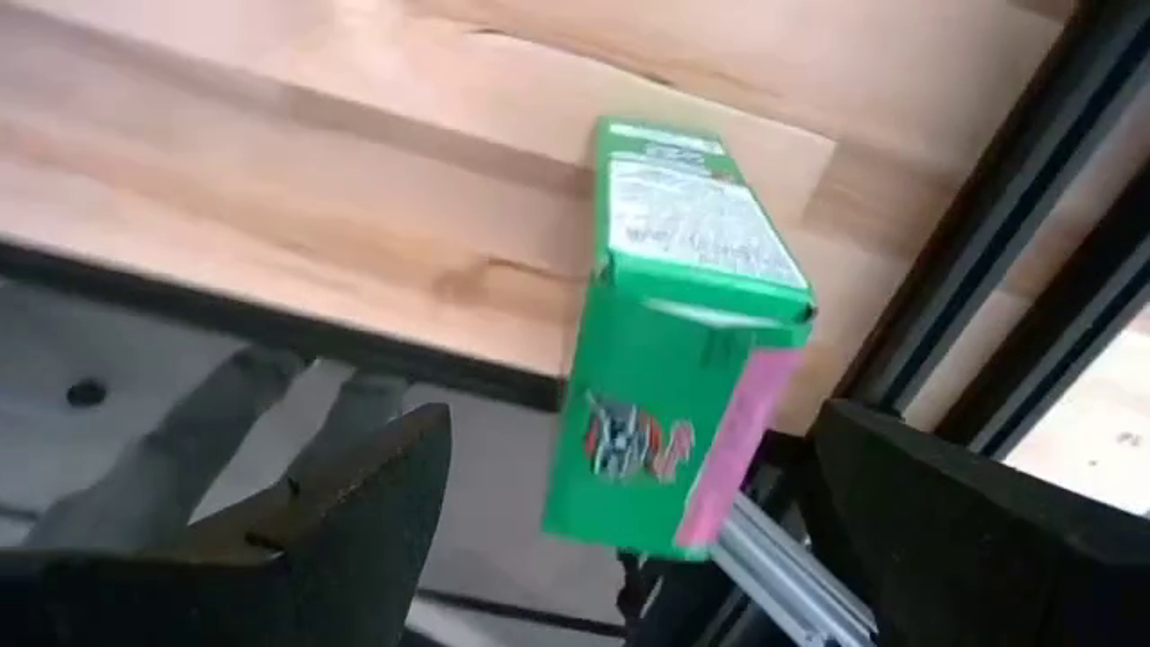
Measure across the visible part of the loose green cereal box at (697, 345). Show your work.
Physical span ~ 4.1 cm
Edge pixels: (579, 329), (798, 359)
Apparent span = sqrt((798 - 579)**2 + (359 - 329)**2) = 221 px
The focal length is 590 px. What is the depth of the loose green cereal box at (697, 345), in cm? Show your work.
Depth = focal length * physical span / apparent span = 590 * 4.1 / 221 = 10.9 cm
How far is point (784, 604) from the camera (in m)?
0.212
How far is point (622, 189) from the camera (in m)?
0.135
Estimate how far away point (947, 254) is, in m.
0.211
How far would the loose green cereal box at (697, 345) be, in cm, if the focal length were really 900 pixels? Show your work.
Depth = focal length * physical span / apparent span = 900 * 4.1 / 221 = 16.7 cm
